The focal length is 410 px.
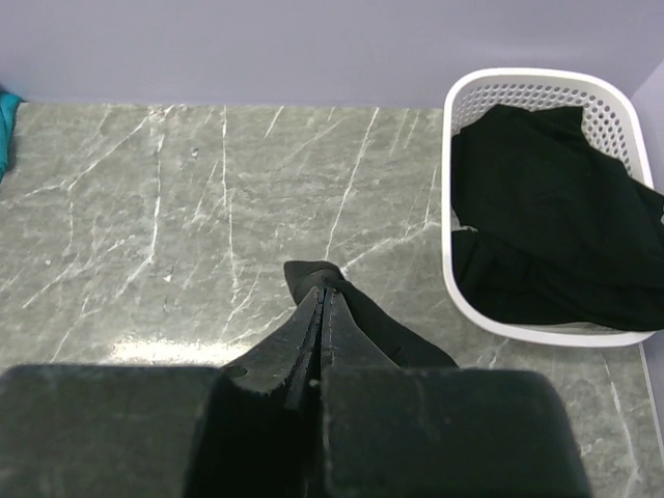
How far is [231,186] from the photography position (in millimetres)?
594

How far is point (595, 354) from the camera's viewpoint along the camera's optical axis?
49.0cm

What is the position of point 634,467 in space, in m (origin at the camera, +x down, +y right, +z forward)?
(0.243, 0.325, 0.447)

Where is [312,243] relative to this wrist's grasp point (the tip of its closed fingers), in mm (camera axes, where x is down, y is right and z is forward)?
(-23, -32, 407)

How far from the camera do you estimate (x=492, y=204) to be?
52.1cm

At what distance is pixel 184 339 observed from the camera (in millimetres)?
517

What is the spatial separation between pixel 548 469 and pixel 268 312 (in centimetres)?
51.2

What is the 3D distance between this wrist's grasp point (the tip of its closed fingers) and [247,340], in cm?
39.3

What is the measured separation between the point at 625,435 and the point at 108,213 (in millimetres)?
720

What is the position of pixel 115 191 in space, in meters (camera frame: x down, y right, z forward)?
(-0.082, -0.331, 0.599)

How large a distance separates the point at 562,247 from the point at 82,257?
24.50 inches

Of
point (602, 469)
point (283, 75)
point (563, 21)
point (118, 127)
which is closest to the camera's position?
point (602, 469)

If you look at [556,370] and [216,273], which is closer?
[556,370]

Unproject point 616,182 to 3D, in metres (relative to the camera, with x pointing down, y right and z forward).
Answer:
(-0.074, 0.315, 0.461)

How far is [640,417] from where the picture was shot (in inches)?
18.27

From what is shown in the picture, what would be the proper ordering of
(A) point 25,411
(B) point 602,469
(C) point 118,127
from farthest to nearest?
1. (C) point 118,127
2. (B) point 602,469
3. (A) point 25,411

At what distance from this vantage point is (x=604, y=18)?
0.477 metres

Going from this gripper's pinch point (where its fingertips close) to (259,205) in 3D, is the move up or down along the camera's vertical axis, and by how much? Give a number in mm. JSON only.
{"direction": "up", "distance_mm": 77}

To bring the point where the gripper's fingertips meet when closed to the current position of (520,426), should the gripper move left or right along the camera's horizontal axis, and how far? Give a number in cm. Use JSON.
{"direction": "right", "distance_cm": 1.9}

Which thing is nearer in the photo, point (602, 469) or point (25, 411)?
point (25, 411)

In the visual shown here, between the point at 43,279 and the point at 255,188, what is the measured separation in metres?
0.315

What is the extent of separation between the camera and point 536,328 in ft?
1.617

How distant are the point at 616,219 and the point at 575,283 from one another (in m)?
0.081

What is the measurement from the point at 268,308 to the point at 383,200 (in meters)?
0.216

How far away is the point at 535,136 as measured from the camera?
1.806ft

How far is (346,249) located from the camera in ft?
1.809
